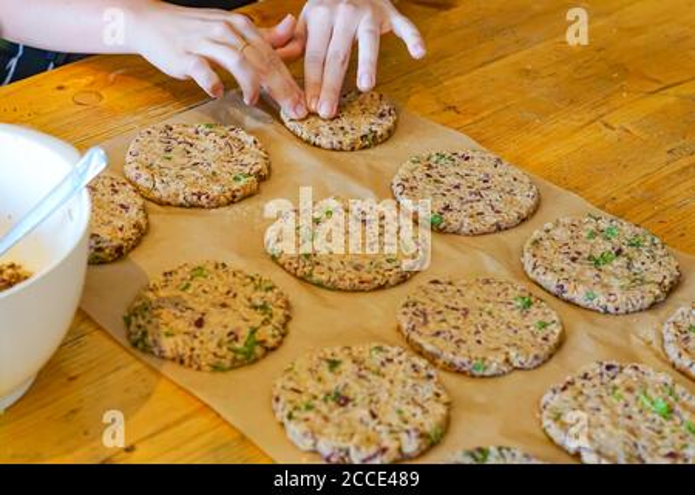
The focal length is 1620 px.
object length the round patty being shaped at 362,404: 8.8 cm.
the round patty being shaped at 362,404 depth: 81.3 cm.
